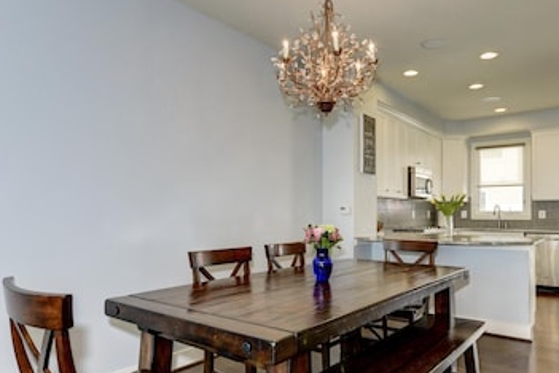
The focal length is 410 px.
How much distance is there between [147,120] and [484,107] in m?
5.18

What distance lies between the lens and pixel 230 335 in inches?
56.0

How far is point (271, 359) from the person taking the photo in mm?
1301

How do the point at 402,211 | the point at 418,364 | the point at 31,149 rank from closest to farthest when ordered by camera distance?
the point at 418,364, the point at 31,149, the point at 402,211

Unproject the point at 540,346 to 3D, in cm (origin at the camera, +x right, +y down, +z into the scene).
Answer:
(231, 141, 339)

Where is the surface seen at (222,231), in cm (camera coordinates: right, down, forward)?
(-47, 39, 353)

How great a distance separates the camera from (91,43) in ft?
9.32

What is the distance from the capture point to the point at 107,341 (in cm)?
283

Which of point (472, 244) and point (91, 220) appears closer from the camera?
point (91, 220)

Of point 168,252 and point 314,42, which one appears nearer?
point 314,42

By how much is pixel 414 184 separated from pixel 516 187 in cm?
218

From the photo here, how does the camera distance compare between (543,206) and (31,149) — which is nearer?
(31,149)

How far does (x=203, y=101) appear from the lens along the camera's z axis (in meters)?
3.47

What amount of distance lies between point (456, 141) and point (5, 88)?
21.2 ft

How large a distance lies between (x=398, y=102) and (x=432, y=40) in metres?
1.73

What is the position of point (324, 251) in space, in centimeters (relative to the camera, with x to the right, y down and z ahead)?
(26, 37, 230)

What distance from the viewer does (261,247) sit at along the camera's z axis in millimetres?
3857

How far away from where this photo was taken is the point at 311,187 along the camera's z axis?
14.7 feet

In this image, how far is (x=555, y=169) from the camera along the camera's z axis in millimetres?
6071

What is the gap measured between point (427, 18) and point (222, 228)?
2.45 metres

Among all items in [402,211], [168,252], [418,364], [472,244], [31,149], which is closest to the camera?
[418,364]

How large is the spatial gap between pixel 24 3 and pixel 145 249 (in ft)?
5.38

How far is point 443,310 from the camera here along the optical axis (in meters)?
2.58
